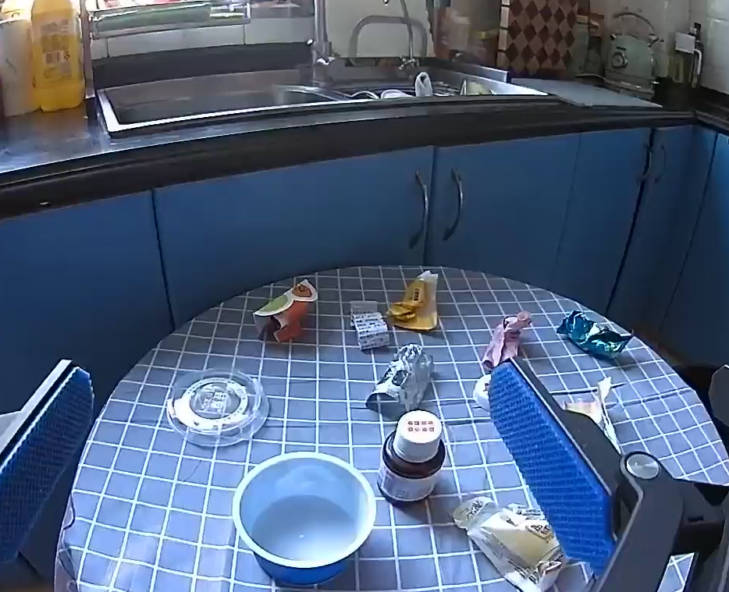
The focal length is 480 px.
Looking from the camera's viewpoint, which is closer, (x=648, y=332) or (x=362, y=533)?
(x=362, y=533)

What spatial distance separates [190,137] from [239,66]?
575 mm

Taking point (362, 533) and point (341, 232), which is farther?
point (341, 232)

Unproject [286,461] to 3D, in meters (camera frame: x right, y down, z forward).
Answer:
(-0.049, 0.111, 0.304)

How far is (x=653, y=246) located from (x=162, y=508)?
1441 millimetres

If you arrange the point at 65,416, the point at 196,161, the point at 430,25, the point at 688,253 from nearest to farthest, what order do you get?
the point at 65,416
the point at 196,161
the point at 430,25
the point at 688,253

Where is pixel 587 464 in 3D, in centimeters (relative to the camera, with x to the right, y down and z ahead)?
(4.3, 3.3, 8.1)

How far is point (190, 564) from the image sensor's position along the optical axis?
273 millimetres

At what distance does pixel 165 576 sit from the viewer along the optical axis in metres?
0.262

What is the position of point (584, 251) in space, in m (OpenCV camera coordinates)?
(0.503, -0.087, 1.016)

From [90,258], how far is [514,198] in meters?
0.648

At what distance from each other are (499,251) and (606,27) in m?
1.235

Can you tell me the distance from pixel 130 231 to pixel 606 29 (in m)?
1.719

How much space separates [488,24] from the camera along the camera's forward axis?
115.7 centimetres

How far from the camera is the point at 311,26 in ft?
2.900

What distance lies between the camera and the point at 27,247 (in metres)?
0.401

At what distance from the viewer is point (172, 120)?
49.7 centimetres

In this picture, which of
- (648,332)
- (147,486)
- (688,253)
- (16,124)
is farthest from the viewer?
(648,332)

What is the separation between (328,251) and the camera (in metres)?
0.617

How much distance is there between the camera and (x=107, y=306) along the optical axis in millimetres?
485

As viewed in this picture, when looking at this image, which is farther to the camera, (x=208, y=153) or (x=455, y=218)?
(x=455, y=218)

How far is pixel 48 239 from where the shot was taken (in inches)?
16.21

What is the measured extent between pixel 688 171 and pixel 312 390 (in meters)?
1.400
